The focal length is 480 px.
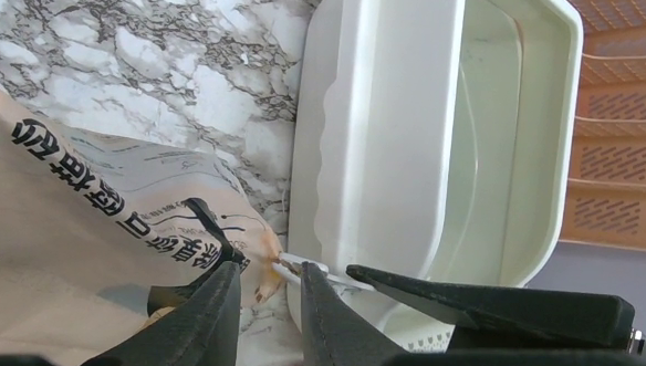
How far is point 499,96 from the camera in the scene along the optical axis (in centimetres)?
54.0

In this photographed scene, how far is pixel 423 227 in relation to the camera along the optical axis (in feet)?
1.053

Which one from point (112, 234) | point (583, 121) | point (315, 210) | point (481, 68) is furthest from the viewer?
point (583, 121)

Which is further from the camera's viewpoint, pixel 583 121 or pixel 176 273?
pixel 583 121

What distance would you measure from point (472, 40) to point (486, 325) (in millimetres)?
395

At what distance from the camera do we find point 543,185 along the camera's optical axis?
494mm

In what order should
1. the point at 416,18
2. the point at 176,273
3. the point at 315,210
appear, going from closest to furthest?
the point at 176,273
the point at 416,18
the point at 315,210

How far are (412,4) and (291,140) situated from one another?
0.467 ft

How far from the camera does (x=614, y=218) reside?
2.434ft

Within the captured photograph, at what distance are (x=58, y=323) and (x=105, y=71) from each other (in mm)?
187

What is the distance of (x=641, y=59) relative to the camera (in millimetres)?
703

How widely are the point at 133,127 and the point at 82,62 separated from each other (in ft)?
0.161

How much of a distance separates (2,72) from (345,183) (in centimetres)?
21.6

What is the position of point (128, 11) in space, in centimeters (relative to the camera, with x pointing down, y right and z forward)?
(-10.9, -12.4, 30.3)

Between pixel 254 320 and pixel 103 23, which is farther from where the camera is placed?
pixel 254 320

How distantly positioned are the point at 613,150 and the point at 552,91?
334 mm

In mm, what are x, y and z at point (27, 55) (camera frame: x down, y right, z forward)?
(-72, -167, 263)

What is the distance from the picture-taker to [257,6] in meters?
0.376

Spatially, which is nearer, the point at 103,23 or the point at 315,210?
the point at 103,23

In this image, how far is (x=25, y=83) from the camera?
26.2 cm

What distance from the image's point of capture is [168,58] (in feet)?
1.067

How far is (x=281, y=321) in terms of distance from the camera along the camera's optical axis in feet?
1.357

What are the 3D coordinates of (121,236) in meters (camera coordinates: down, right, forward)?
(0.017, -0.063, 0.144)
